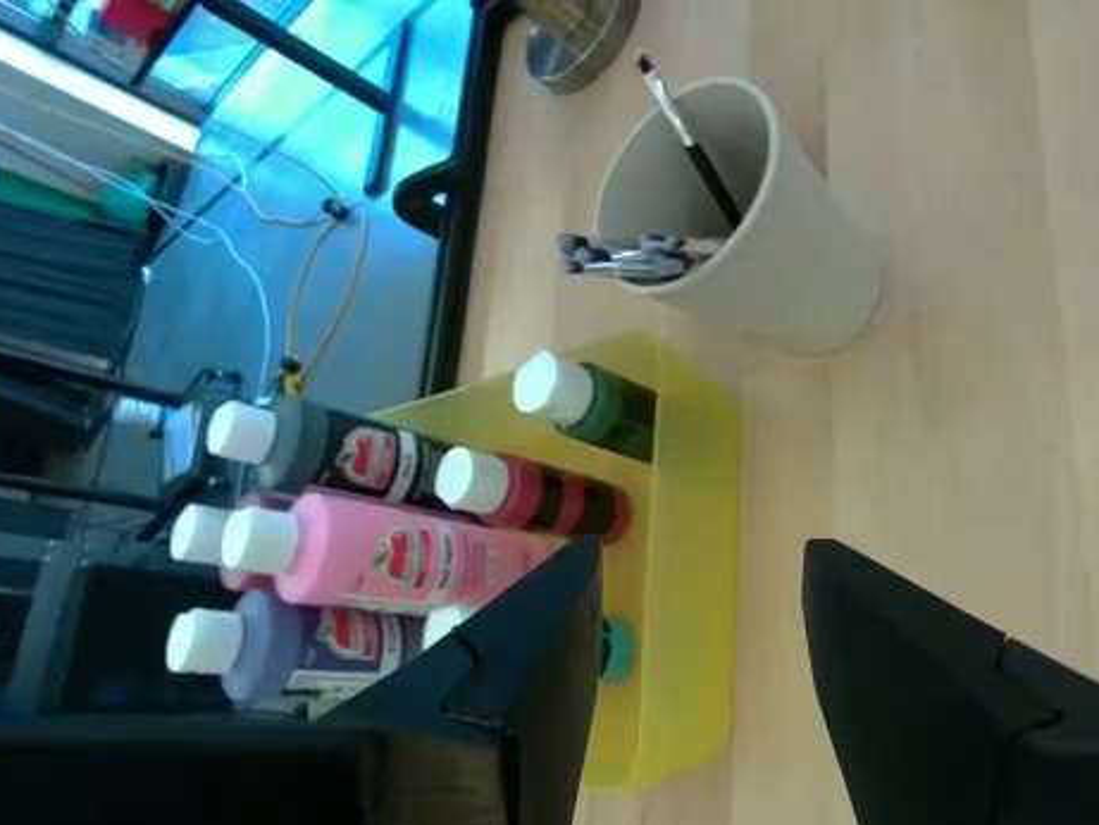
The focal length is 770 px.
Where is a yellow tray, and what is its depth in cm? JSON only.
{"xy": [661, 723], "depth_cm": 28.6}
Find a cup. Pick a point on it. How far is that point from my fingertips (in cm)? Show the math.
Where the fingertips would meet: at (700, 571), depth: about 11.0 cm
Cup: at (783, 287), depth: about 28.4 cm
Forward = object depth - fingertip depth = 28.4 - 11.0 = 17.4 cm
Right of the fingertips: about 4.6 cm
Down from the fingertips: about -7.4 cm
Total distance = sqrt(forward^2 + right^2 + down^2) = sqrt(17.4^2 + 4.6^2 + (-7.4)^2) = 19.5 cm
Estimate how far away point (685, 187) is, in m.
0.313
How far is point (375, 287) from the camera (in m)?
2.620
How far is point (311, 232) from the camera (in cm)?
315.4
